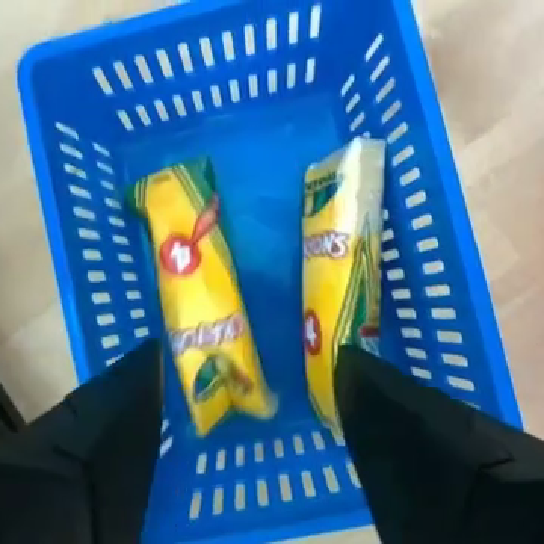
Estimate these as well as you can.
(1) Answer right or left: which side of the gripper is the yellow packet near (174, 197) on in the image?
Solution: left
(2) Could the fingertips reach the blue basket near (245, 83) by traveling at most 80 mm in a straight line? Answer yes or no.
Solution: no
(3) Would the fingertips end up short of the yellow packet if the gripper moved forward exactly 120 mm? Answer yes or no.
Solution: no
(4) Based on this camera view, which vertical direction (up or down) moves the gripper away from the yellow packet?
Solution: down
